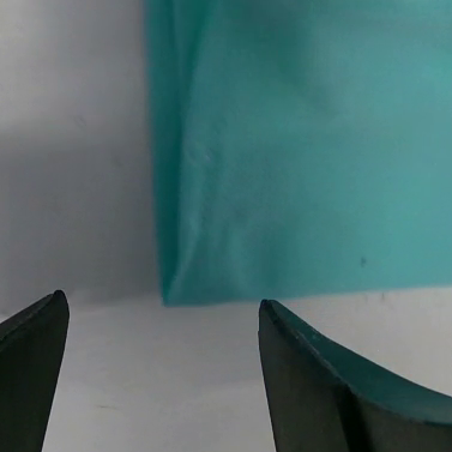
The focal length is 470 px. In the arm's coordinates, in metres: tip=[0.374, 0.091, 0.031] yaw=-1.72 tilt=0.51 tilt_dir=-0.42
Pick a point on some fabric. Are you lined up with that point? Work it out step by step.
Fabric: pixel (359, 128)
Where the gripper would land: (157, 283)
Gap right in the picture ~ 0.064 m
Gap up in the picture ~ 0.054 m
Picture right, in the arm's axes = (cos(yaw), sin(yaw)) = (cos(-1.72), sin(-1.72)) = (-0.149, -0.989)
Picture up, in the arm's axes = (-sin(yaw), cos(yaw)) = (0.989, -0.149)
Move = gap right * picture right + gap up * picture up = 0.064 * (-0.149, -0.989) + 0.054 * (0.989, -0.149) = (0.044, -0.071) m
Goal = tip + move = (0.374, 0.091) + (0.044, -0.071) = (0.418, 0.020) m
Distance to move = sqrt(0.044**2 + (-0.071)**2) = 0.084 m
Lined up (within 0.02 m)? 0.084 >= 0.02, so no
